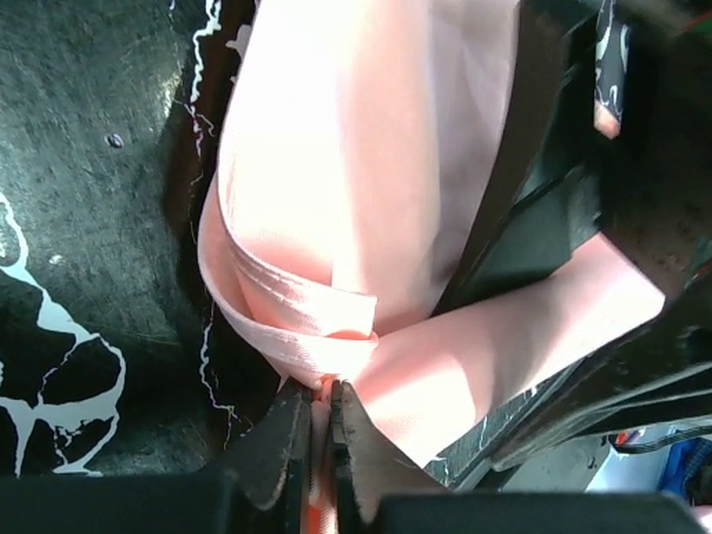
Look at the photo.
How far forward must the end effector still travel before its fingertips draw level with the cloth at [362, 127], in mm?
About 63 millimeters
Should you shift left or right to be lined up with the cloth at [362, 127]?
Right
